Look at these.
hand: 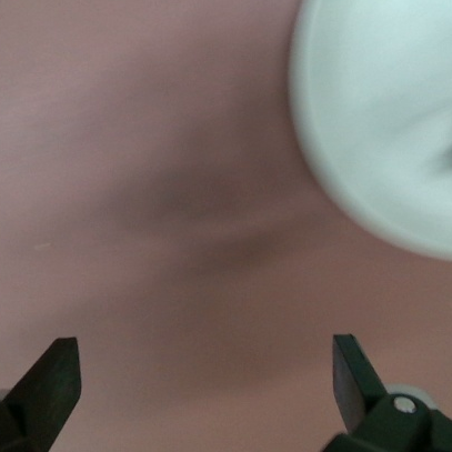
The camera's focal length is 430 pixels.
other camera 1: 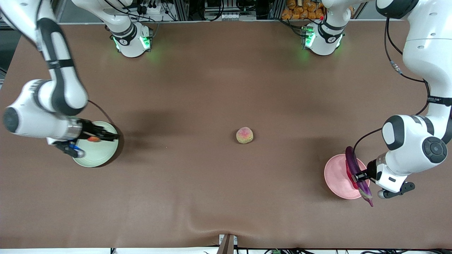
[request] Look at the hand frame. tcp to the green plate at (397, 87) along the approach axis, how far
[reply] Approx. 9 cm.
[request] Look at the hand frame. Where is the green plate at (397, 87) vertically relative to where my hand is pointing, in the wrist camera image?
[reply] A correction of 11 cm up.
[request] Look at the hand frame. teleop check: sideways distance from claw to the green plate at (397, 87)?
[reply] It comes to 10 cm to the right.
